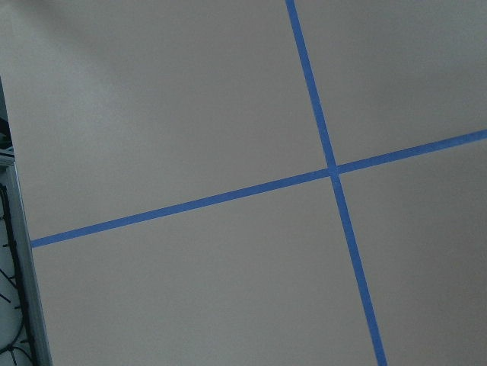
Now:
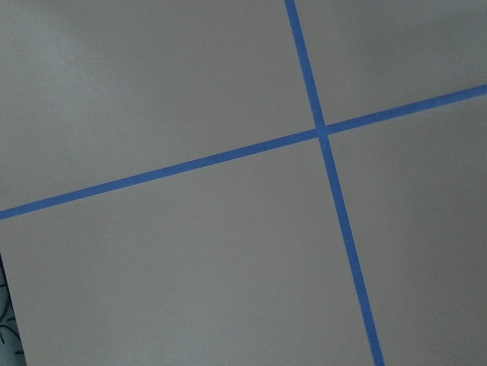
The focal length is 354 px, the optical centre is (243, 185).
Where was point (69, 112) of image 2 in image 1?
[104, 150]
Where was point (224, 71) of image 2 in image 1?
[244, 115]
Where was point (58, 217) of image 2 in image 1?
[90, 246]
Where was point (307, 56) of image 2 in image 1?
[319, 103]
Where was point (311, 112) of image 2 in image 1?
[323, 153]
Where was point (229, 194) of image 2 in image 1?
[248, 226]
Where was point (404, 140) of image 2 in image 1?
[409, 180]
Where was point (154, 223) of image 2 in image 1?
[178, 253]
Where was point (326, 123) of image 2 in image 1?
[337, 164]
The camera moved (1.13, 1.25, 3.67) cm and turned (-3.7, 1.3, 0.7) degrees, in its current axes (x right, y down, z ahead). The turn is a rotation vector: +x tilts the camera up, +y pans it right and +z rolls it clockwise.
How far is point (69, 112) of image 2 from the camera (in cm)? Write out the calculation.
Same point in image 1: (104, 150)
Lens distortion: small
Corrected for the turn = (104, 150) rotated by (3.7, -1.3, -0.7) degrees = (93, 128)
Shift in x = 93 − 69 = 24 px
Pixels from centre = 93 − 243 = -150 px
Depth = (focal length × move right − pixels from centre × move ahead) / shift = (354 × 1.13 − (-150) × 3.67) / 24 = (400.02 − (-550.5)) / 24 = 950.52 / 24 = 39.6 cm
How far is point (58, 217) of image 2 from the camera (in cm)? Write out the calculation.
Same point in image 1: (90, 246)
Lens distortion: small
Corrected for the turn = (90, 246) rotated by (3.7, -1.3, -0.7) degrees = (82, 225)
Shift in x = 82 − 58 = 24 px
Pixels from centre = 82 − 243 = -161 px
Depth = (focal length × move right − pixels from centre × move ahead) / shift = (354 × 1.13 − (-161) × 3.67) / 24 = (400.02 − (-590.87)) / 24 = 990.89 / 24 = 41.3 cm
